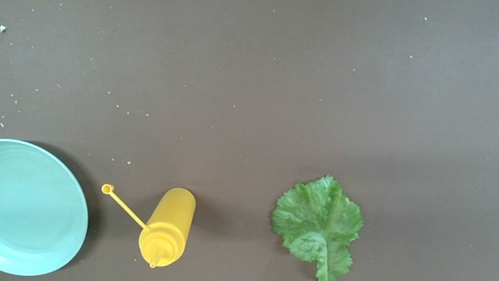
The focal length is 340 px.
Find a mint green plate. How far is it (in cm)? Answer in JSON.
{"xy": [22, 218], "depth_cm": 48.5}
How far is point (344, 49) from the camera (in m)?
0.426
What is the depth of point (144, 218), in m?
0.487
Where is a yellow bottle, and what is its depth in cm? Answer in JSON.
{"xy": [163, 238], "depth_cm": 33.0}
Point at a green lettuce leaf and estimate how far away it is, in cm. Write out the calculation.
Pixel: (314, 218)
Edges: (290, 189), (351, 263)
Apparent size = √((351 − 290)² + (263 − 189)²) = 96 px
Physical size ≈ 14.5 cm
Depth = focal length × physical size ÷ apparent size = 340 × 14.5 ÷ 96 = 51.4 cm
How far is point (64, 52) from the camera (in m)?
0.431
